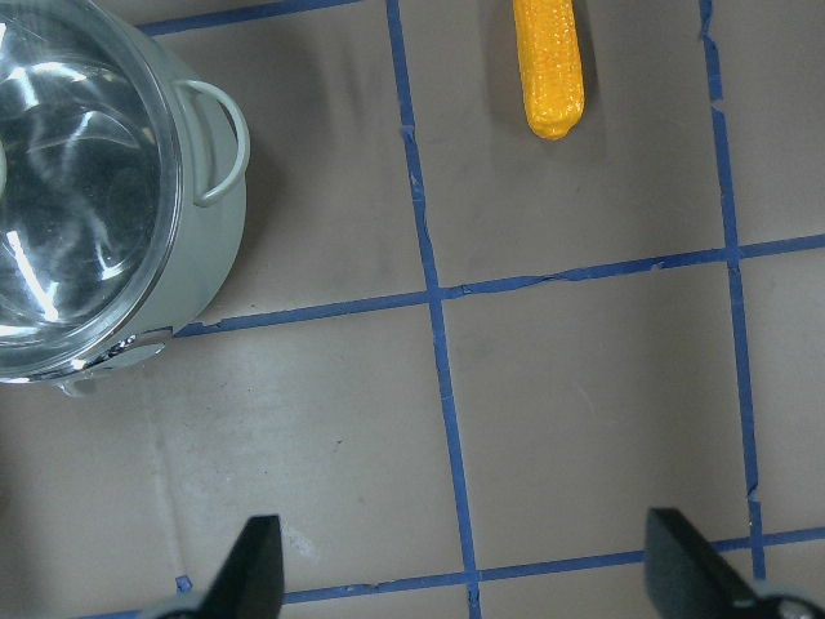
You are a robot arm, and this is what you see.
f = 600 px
Question: Tell me the along-axis distance from the gripper's tips to the pot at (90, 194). Give it in centimeters.
Answer: The pot: 24.0 centimeters.

Question: What advance is still needed to bring the fingertips level with the corn? Give it in centimeters.
Answer: Close to 28.1 centimeters.

Question: Which way is the pot from the fingertips, left or right, and how far? Give it in centimeters.
Answer: Should be 22.5 centimeters left.

Question: how much do we shift the wrist sideways to center the fingers on the corn
Give it in centimeters.
Answer: 8.1 centimeters right.

